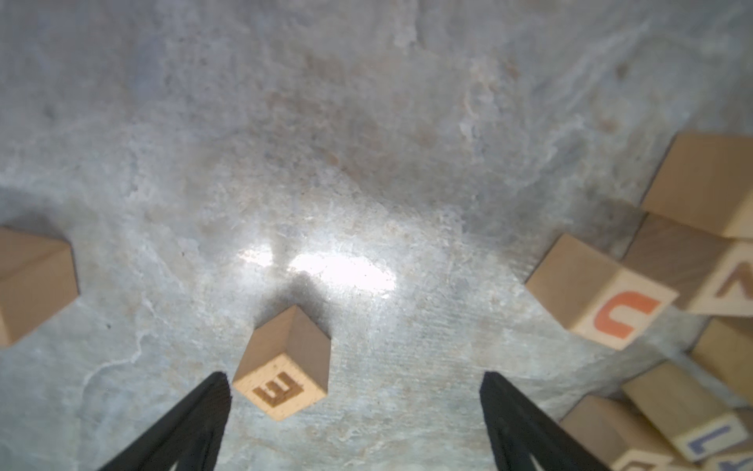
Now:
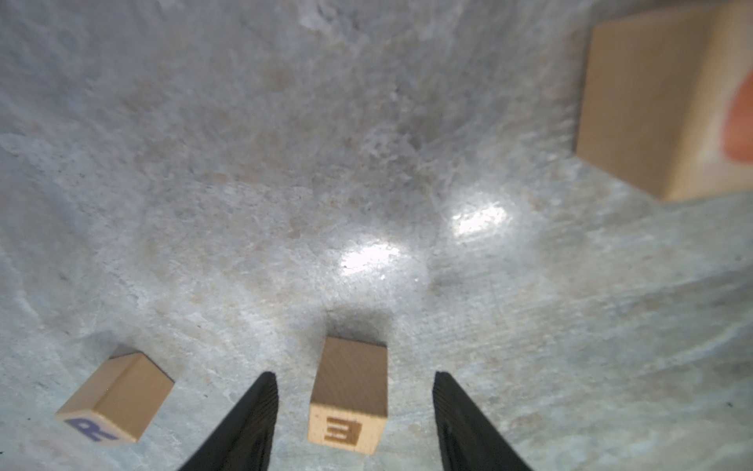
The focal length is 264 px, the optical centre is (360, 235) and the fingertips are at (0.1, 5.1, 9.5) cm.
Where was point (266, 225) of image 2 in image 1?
[335, 212]
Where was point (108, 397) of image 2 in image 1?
[11, 279]
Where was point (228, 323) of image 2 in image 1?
[220, 266]
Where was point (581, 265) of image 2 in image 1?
[490, 345]
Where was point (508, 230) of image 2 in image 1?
[472, 306]
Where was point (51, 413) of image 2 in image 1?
out of view
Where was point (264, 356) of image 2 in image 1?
[228, 314]
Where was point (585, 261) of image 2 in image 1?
[494, 344]
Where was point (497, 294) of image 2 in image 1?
[441, 343]
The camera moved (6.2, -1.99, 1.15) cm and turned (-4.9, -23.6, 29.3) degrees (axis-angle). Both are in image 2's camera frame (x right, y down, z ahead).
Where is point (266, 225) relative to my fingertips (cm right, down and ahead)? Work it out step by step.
In image 1: (335, 212)
Lens distortion: small
Without the rotation = (335, 212) rotated by (4.9, 23.6, -29.3) degrees = (427, 176)
Disparity in x = 427 - 266 = 161 px
Pixels from centre = 427 - 360 = 67 px
Depth = (focal length × move right - pixels from centre × move ahead) / disparity = (264 × 6.2 - 67 × 1.15) / 161 = (1636.8 - 77.05) / 161 = 1559.75 / 161 = 9.7 cm
Right of the camera = (x - centre x) × depth / focal length = (266 - 360) × 9.7 / 264 = -3.5 cm
Down from the camera = (y - centre y) × depth / focal length = (225 - 235) × 9.7 / 264 = -0.4 cm
From the fingertips = (right, down, depth) - fingertips = (-3.5, -0.4, 9.7) - (0.1, 5.1, 9.5) = (-3.6, -5.5, 0.2) cm
Between the fingers? no
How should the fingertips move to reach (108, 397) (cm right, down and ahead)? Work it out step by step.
In image 1: (11, 279)
Lens distortion: small
Without the rotation = (11, 279) rotated by (4.9, 23.6, -29.3) degrees = (250, 339)
Disparity in x = 250 - 108 = 142 px
Pixels from centre = 250 - 360 = -110 px
Depth = (focal length × move right - pixels from centre × move ahead) / disparity = (264 × 6.2 - (-110) × 1.15) / 142 = (1636.8 - (-126.5)) / 142 = 1763.3 / 142 = 12.4 cm
Right of the camera ≈ -11.8 cm
Down from the camera ≈ 7.1 cm
From the fingertips = (right, down, depth) - fingertips = (-11.8, 7.1, 12.4) - (0.1, 5.1, 9.5) = (-11.9, 2.0, 2.9) cm
Between the fingers? no
